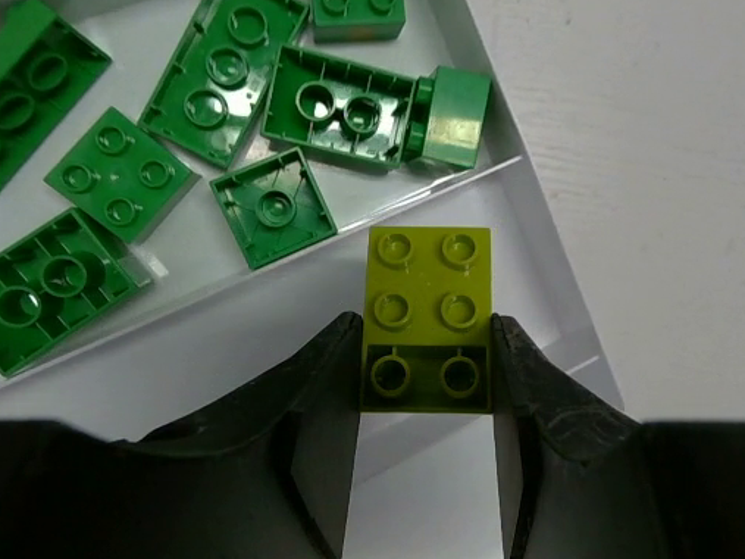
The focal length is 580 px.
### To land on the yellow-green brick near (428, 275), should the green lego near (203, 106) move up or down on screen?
down

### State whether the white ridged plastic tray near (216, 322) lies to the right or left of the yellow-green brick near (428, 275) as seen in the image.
left

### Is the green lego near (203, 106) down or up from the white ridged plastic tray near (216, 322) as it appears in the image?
up

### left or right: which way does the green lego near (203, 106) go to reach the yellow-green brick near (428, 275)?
right

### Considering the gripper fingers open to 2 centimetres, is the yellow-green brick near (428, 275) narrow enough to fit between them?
Nope

